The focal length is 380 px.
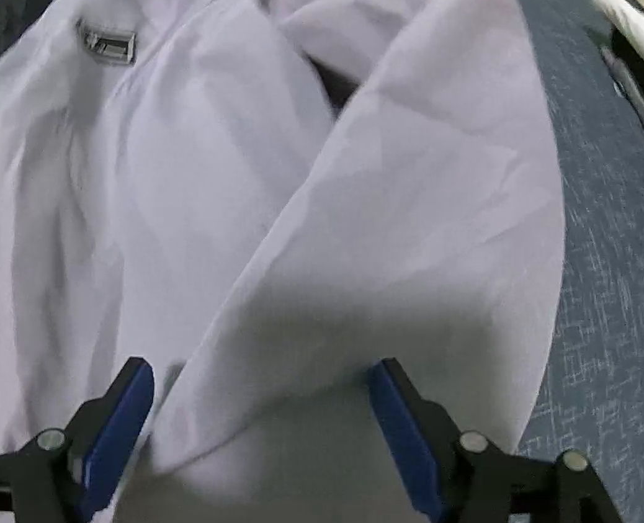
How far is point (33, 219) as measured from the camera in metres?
0.12

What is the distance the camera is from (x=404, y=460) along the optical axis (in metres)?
0.08

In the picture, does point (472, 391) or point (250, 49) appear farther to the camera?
point (250, 49)

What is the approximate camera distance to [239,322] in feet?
0.35

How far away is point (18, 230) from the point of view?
116mm

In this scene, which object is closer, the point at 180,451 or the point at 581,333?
the point at 180,451

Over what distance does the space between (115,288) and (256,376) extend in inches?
3.01

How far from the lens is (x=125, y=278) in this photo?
0.465 ft

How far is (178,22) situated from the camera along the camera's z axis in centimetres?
20.1

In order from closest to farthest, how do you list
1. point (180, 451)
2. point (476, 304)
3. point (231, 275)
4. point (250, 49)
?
point (180, 451), point (476, 304), point (231, 275), point (250, 49)

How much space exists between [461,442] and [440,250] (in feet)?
0.23

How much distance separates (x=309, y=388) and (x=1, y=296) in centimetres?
12.2

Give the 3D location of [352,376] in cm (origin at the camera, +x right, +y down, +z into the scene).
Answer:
(1.0, 3.6, 11.6)

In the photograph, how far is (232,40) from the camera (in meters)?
0.17

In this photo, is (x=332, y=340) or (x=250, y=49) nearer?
(x=332, y=340)

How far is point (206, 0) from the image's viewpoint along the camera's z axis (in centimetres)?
20.6

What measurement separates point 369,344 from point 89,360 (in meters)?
0.10

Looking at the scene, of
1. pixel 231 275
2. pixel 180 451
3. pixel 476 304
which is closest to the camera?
pixel 180 451

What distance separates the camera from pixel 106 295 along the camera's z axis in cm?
13.7

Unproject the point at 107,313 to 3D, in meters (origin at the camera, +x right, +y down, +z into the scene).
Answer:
(-0.085, 0.021, 0.135)

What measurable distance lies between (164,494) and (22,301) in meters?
0.09

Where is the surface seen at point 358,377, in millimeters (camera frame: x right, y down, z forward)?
(12, 36, 117)

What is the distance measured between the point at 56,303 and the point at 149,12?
0.683 ft
